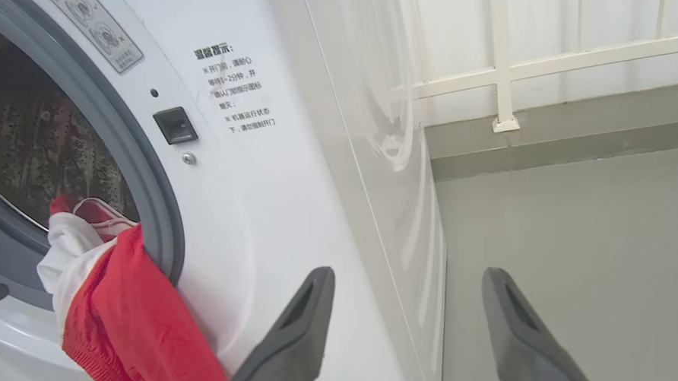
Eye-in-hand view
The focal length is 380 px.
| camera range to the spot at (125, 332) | 0.34 m. |
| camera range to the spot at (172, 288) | 0.34 m. |
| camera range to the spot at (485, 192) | 0.89 m. |
